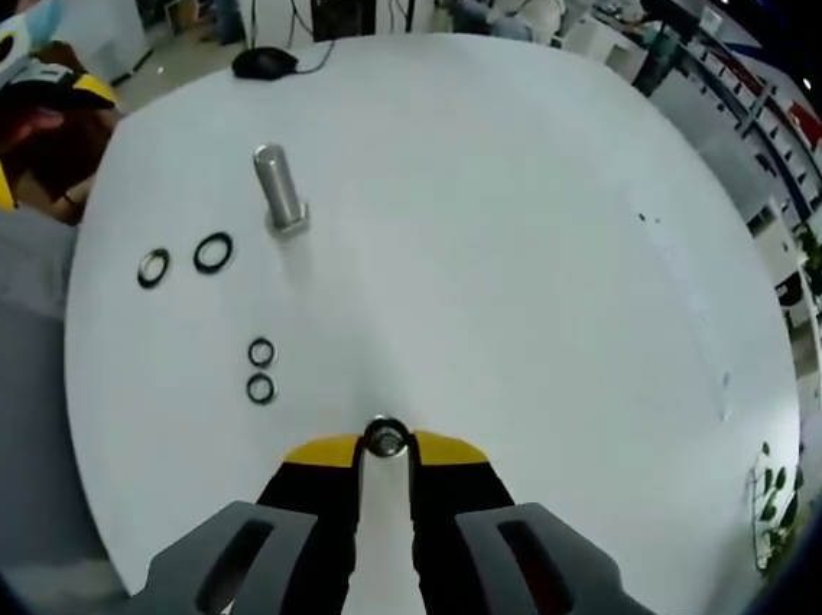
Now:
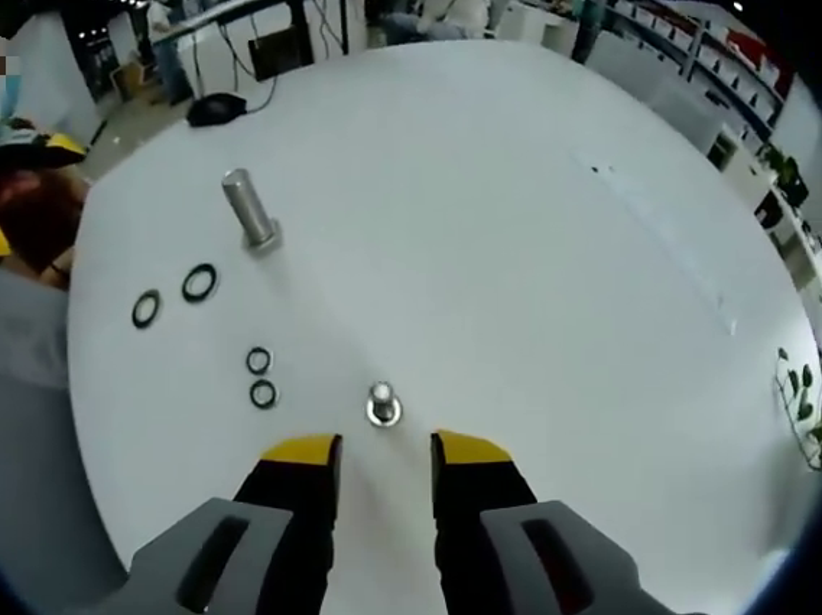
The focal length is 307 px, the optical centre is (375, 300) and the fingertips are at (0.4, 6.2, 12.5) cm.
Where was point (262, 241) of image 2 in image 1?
[287, 224]
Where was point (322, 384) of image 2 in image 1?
[324, 391]
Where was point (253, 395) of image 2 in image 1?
[250, 388]
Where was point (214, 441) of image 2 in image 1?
[203, 426]
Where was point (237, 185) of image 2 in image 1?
[270, 163]
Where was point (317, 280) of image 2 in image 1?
[338, 278]
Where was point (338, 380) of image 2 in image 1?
[341, 388]
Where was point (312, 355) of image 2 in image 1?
[319, 359]
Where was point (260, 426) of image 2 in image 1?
[253, 422]
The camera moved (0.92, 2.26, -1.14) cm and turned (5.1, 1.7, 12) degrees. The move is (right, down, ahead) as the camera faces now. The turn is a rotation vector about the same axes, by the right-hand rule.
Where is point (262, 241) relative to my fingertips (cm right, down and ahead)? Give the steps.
Match in image 1: (287, 224)
Lens distortion: small
Corrected for the turn = (287, 224) rotated by (-5.1, -1.7, -12) degrees = (268, 272)
Disparity in y = 272 − 241 = 31 px
Pixels from centre = 272 − 300 = -28 px
Depth = (focal length × move down − pixels from centre × move ahead) ÷ disparity = (307 × 2.26 − (-28) × (-1.14)) ÷ 31 = (693.82 − 31.92) ÷ 31 = 661.9 ÷ 31 = 21.4 cm
Right of the camera ≈ -8.4 cm
Down from the camera ≈ -4.4 cm
Offset = (right, down, depth) − fingertips = (-8.4, -4.4, 21.4) − (0.4, 6.2, 12.5) = (-8.8, -10.6, 8.9) cm
Between the fingers? no
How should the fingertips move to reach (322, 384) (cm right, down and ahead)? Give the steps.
Match in image 1: (324, 391)
Lens distortion: small
Corrected for the turn = (324, 391) rotated by (-5.1, -1.7, -12) degrees = (337, 432)
Disparity in y = 432 − 384 = 48 px
Pixels from centre = 432 − 300 = 132 px
Depth = (focal length × move down − pixels from centre × move ahead) ÷ disparity = (307 × 2.26 − 132 × (-1.14)) ÷ 48 = (693.82 − (-150.48)) ÷ 48 = 844.3 ÷ 48 = 17.6 cm
Right of the camera ≈ -3.1 cm
Down from the camera ≈ 5.0 cm
Offset = (right, down, depth) − fingertips = (-3.1, 5.0, 17.6) − (0.4, 6.2, 12.5) = (-3.5, -1.2, 5.1) cm
Between the fingers? no
